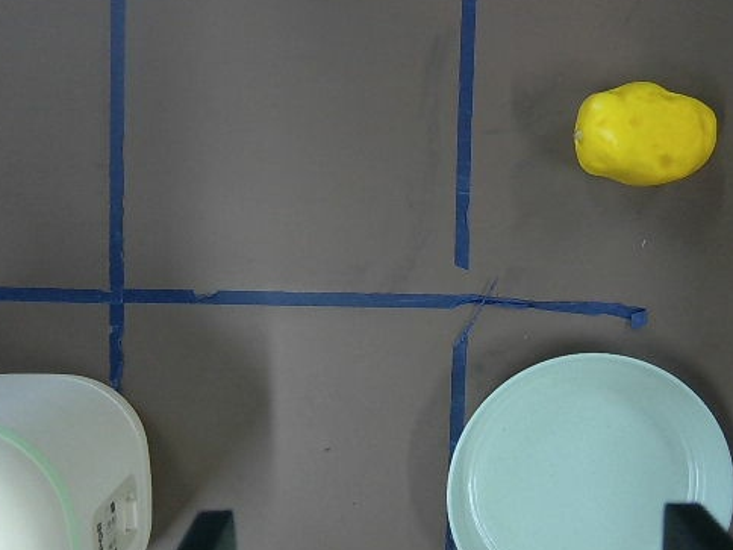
1. How far away from the viewer does pixel x=679, y=253 sit?
[a] 19.2 inches [b] 29.8 inches [c] 12.3 inches
a
2. Depth to pixel x=653, y=102, please.
[a] 17.0 inches [b] 34.5 inches
a
3. What is the distance between the camera and pixel x=74, y=200?
[a] 19.8 inches [b] 13.5 inches
a
4. If you measured straight from pixel x=679, y=253 to pixel x=653, y=102 with a ruler, what would you get?
[a] 4.6 inches [b] 20.4 inches [c] 9.7 inches
a
5. Straight-line distance, pixel x=235, y=443 to pixel x=464, y=221?
[a] 2.0 inches [b] 18.9 inches [c] 4.3 inches [d] 9.0 inches
d
6. depth from camera for pixel x=76, y=303
[a] 9.9 inches [b] 20.1 inches [c] 40.5 inches [d] 4.9 inches
b
7. How far would I have to move to get from pixel x=74, y=200 to pixel x=274, y=8 in a straight line?
[a] 5.4 inches [b] 7.7 inches [c] 10.9 inches [d] 3.8 inches
b
